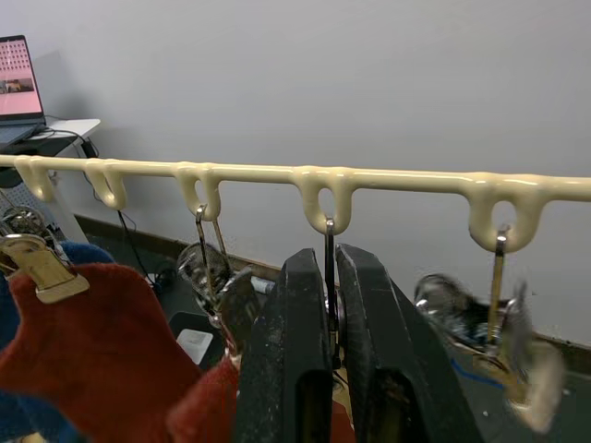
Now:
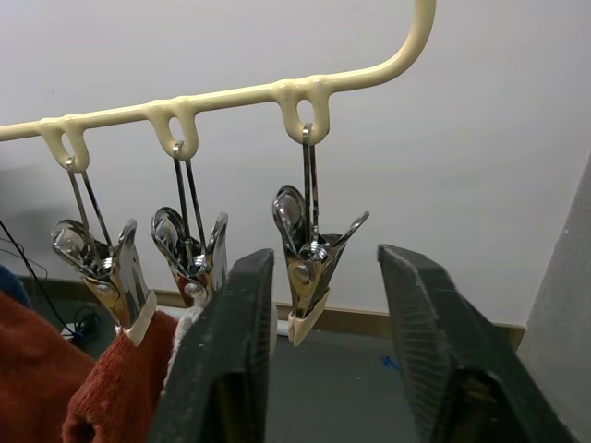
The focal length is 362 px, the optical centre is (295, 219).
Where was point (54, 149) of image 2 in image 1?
moved
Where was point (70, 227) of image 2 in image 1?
moved
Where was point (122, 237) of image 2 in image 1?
moved
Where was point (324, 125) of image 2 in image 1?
moved
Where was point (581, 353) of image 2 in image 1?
out of view
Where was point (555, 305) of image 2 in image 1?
out of view
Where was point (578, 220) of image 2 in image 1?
out of view
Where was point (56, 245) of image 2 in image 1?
moved
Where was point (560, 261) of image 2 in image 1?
out of view
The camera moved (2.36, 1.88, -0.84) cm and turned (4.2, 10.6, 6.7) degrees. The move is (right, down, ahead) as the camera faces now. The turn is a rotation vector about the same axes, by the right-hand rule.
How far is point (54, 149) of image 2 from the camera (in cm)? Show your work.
Same point in image 1: it moved, so can't triangulate
Depth ≈ 14.8 cm
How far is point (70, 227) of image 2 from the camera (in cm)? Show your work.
Same point in image 1: it moved, so can't triangulate
Depth ≈ 14.7 cm
